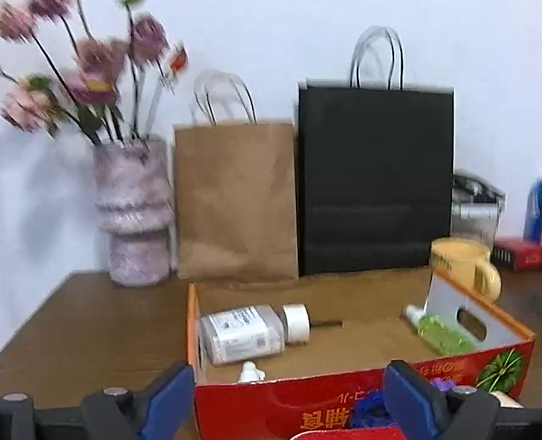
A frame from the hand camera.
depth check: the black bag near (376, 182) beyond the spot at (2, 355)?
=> Yep
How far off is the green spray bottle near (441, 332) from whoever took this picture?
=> About 20.1 inches
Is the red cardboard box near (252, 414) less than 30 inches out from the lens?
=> Yep
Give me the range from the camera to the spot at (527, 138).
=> About 32.9 inches
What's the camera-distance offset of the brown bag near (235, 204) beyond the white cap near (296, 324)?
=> About 9.5 inches
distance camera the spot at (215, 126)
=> About 30.0 inches
